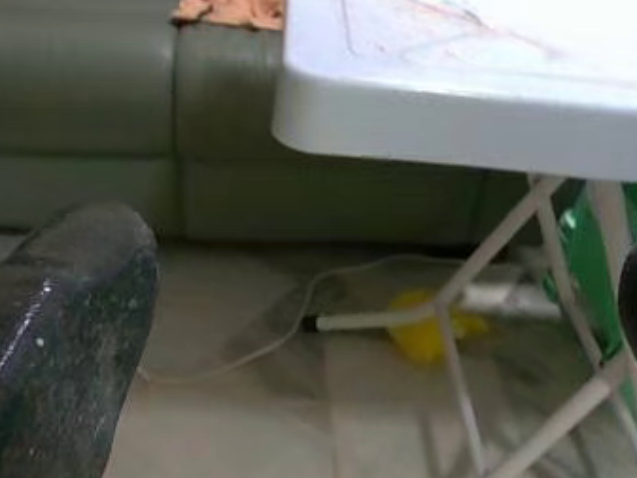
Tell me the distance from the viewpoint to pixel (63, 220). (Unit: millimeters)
about 91 millimeters
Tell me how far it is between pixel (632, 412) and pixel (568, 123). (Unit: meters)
about 0.958 meters
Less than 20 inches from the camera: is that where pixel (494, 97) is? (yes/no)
yes
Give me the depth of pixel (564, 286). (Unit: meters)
about 1.196 meters
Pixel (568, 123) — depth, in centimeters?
about 38.6 centimeters
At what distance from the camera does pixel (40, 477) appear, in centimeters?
about 6.9 centimeters
